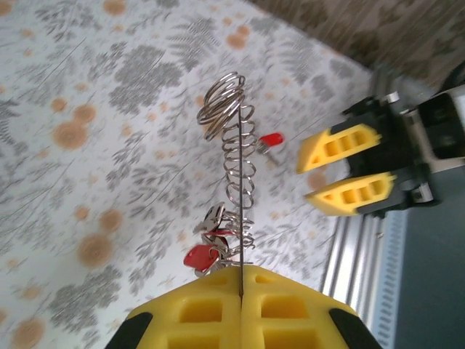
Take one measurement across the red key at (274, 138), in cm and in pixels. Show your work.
True size ≈ 3.9 cm
Opposite edges: (263, 142), (283, 136)
Size in the image = √((283 − 263)² + (142 − 136)²) = 21 px
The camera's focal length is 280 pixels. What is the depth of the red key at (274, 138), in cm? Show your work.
Distance from the camera = focal length × true size ÷ size in the image = 280 × 3.9 ÷ 21 = 52.0 cm
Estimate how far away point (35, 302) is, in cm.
32.4
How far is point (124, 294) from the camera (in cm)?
35.1
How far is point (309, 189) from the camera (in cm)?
48.8
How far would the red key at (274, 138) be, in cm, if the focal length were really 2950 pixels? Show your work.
Distance from the camera = focal length × true size ÷ size in the image = 2950 × 3.9 ÷ 21 = 547.9 cm
